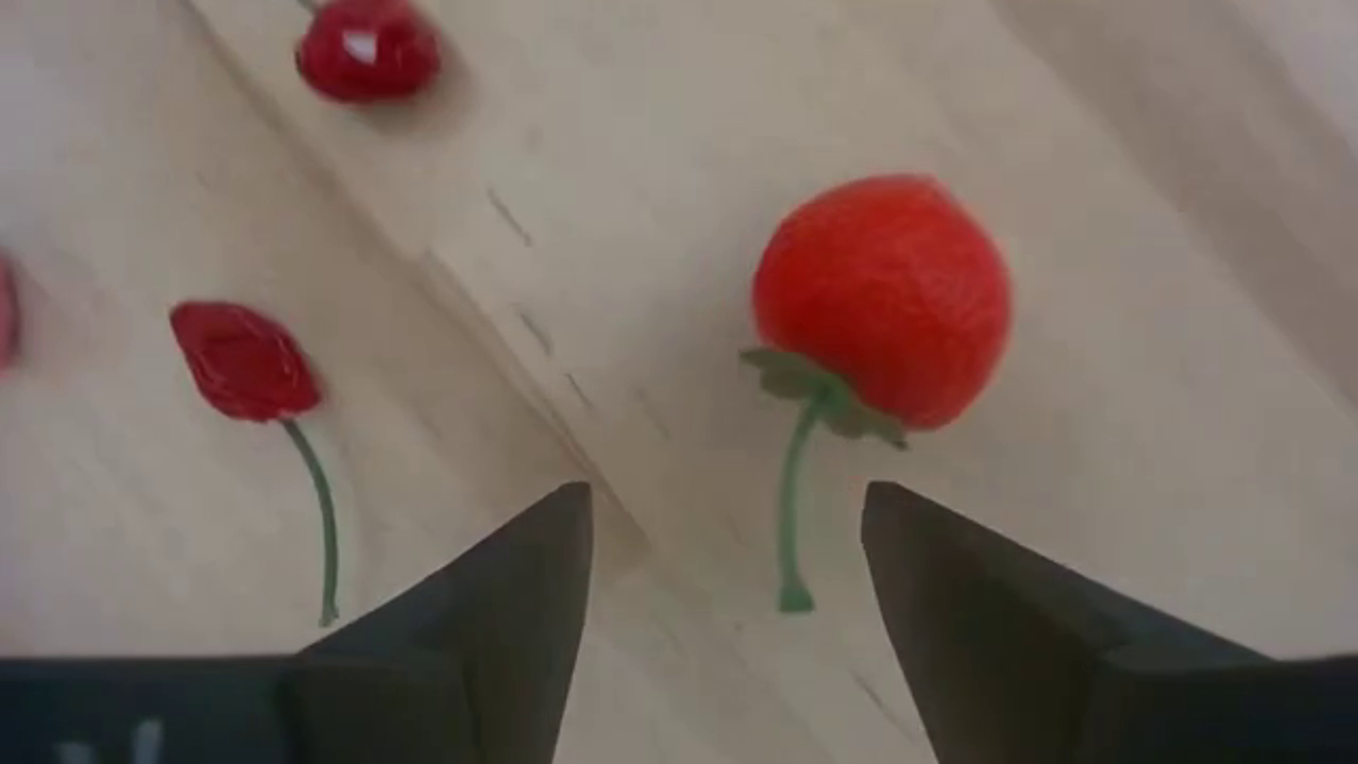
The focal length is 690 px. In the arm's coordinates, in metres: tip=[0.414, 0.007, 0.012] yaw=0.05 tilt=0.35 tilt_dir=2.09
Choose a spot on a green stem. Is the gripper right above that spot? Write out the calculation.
Green stem: pixel (792, 506)
Spot straight below the gripper: (749, 481)
Gap right in the image ~ 0.008 m
Gap up in the image ~ -0.004 m
Image right, in the arm's axes = (cos(yaw), sin(yaw)) = (cos(0.05), sin(0.05)) = (0.999, 0.050)
Image up, in the arm's axes = (-sin(yaw), cos(yaw)) = (-0.050, 0.999)
Move = gap right * image right + gap up * image up = 0.008 * (0.999, 0.050) + (-0.004) * (-0.050, 0.999) = (0.008, -0.004) m
Target = tip + move = (0.414, 0.007) + (0.008, -0.004) = (0.422, 0.003) m
Distance to move = sqrt(0.008**2 + (-0.004)**2) = 0.009 m
Lined up (within 0.02 m)? 0.009 < 0.02, so yes
